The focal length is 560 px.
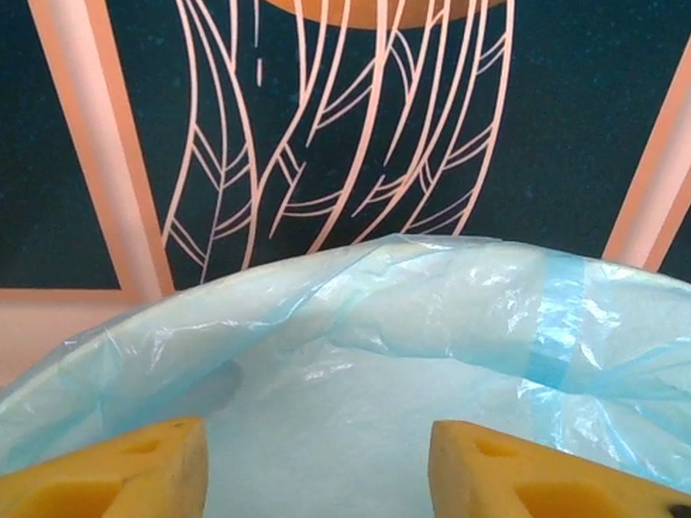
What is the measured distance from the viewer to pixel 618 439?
6.83 inches

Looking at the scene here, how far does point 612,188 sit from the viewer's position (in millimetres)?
363

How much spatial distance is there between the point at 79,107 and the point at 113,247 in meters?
0.108

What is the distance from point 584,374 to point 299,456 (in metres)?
0.097

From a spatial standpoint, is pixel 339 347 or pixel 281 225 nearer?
pixel 339 347

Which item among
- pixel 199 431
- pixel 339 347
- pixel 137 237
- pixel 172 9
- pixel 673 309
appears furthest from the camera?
pixel 137 237

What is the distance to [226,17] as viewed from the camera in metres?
0.287

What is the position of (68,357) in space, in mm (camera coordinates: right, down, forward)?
(-69, 25, 135)

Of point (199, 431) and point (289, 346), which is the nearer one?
point (199, 431)

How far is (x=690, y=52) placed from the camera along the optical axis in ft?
1.003

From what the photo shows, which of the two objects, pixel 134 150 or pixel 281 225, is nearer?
pixel 134 150

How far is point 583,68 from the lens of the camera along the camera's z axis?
12.21 inches

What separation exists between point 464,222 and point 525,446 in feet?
1.008

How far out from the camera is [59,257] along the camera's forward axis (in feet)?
1.295

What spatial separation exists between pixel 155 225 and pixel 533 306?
28.2cm

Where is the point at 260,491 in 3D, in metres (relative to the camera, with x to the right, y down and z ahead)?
(-0.030, 0.081, 0.194)

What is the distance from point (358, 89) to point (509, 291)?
0.187 metres

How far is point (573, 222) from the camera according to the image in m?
0.380

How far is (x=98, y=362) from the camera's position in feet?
0.456

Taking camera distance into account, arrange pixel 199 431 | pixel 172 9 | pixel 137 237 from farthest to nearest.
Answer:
1. pixel 137 237
2. pixel 172 9
3. pixel 199 431

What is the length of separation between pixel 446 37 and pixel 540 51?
0.172 feet

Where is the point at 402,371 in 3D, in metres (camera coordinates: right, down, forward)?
(0.018, 0.037, 0.185)

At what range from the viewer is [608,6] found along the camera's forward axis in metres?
0.289
